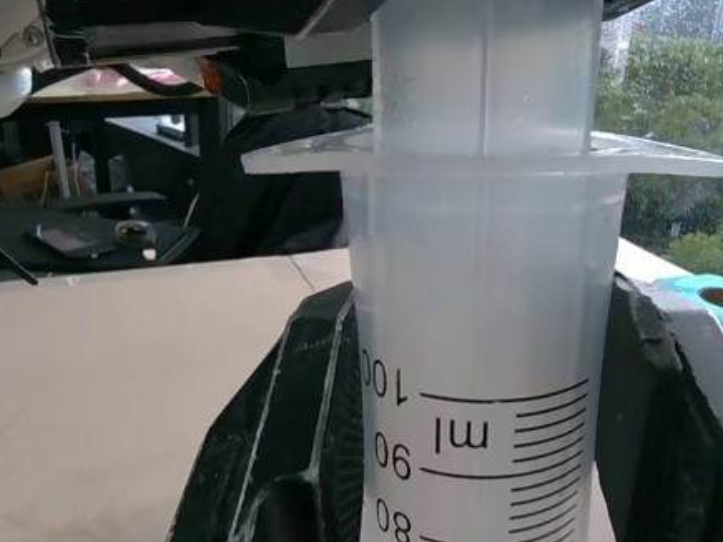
(1) Point (564, 276) — depth? Reply in plain English.
Solution: Along the camera's viewing axis, point (564, 276) is 7.4 cm out.
(2) Point (231, 49) — depth? Reply in plain English.
Solution: Along the camera's viewing axis, point (231, 49) is 10.2 cm out.
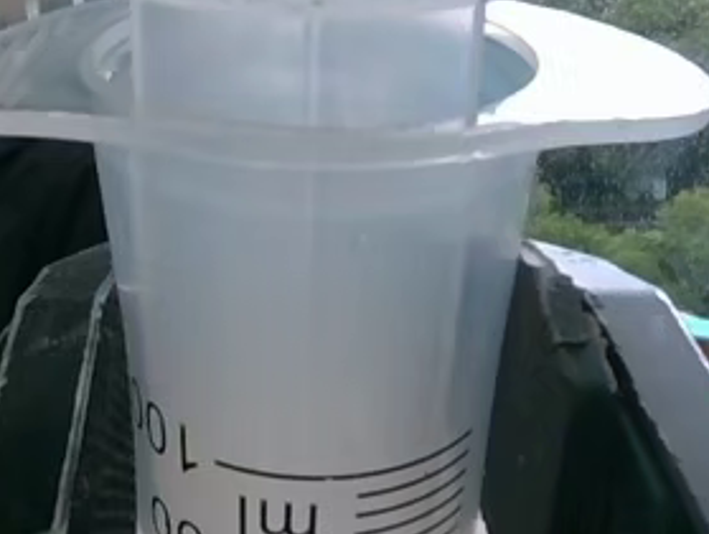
(3) Point (623, 367) — depth? Reply in plain English.
Solution: Along the camera's viewing axis, point (623, 367) is 7.3 cm out.
(4) Point (77, 458) — depth? Reply in plain English.
Solution: Along the camera's viewing axis, point (77, 458) is 6.5 cm out.
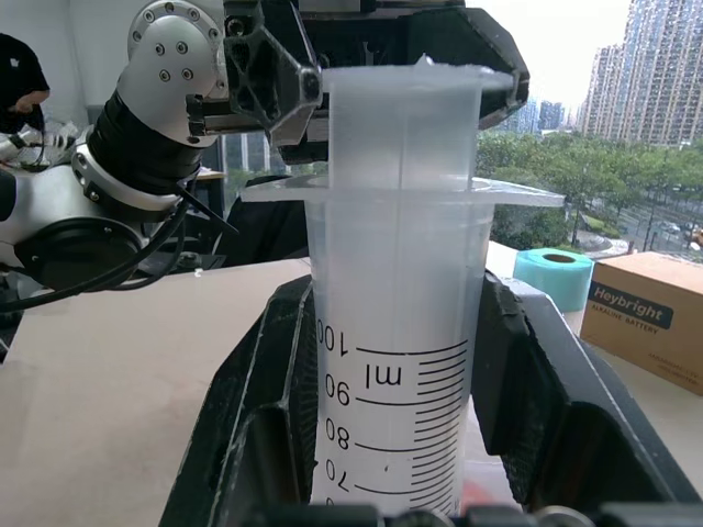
(5) Point (425, 404) — depth? Reply in plain English.
Solution: Along the camera's viewing axis, point (425, 404) is 8.2 cm out.
(6) Point (155, 54) — depth? Reply in plain English.
Solution: Along the camera's viewing axis, point (155, 54) is 20.3 cm out.
